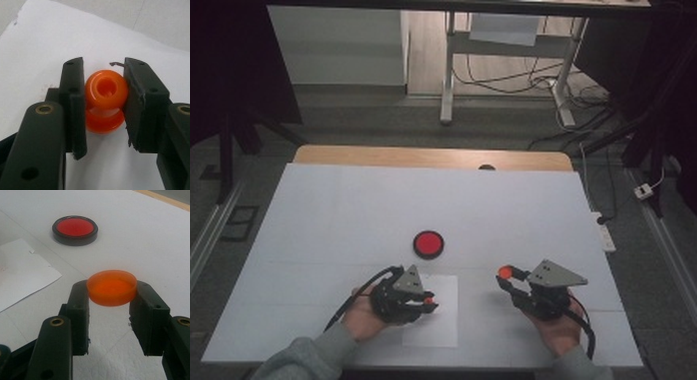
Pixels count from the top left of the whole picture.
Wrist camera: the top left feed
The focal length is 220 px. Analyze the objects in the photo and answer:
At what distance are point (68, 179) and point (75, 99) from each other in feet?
0.161

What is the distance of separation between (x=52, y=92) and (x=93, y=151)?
0.041 m

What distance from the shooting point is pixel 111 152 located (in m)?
0.113

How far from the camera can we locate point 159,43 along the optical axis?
0.141 meters

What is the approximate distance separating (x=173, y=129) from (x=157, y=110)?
0.037 feet

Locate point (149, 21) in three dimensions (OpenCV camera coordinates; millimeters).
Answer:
(36, -48, 147)

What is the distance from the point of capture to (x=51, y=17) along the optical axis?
5.61 inches

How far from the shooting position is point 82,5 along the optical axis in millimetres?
148

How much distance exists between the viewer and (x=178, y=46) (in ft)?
0.464

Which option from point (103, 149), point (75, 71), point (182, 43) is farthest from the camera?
point (182, 43)

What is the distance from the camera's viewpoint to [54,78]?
0.413 feet

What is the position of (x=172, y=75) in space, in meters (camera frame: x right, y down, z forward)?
(0.046, -0.011, 0.133)

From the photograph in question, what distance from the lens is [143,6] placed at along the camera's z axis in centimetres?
15.2

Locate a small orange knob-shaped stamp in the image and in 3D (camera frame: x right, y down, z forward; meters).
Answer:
[105, 99], at (0.004, 0.002, 0.100)

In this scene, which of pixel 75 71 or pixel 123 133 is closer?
pixel 75 71

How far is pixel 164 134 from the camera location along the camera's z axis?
80 mm

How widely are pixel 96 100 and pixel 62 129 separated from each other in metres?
0.036

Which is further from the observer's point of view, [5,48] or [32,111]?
[5,48]
